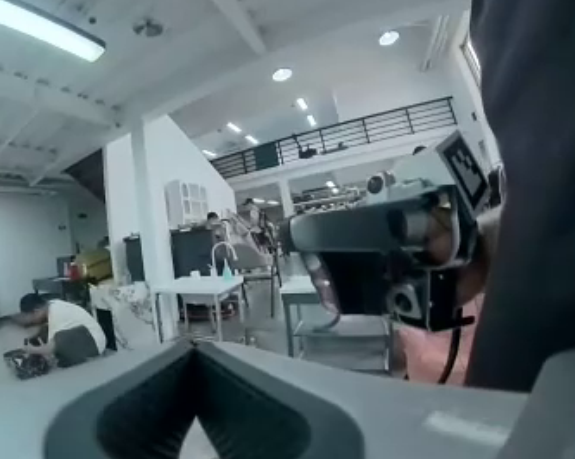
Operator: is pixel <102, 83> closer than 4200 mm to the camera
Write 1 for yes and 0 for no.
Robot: 1
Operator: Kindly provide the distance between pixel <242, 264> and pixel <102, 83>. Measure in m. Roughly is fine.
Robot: About 2.38 m.
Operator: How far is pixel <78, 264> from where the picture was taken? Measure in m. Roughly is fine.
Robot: 2.68 m.
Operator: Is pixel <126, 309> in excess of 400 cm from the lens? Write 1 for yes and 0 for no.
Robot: 0
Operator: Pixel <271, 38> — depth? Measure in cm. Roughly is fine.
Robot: Approximately 200 cm.
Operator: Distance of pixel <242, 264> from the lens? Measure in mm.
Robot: Around 2510 mm.
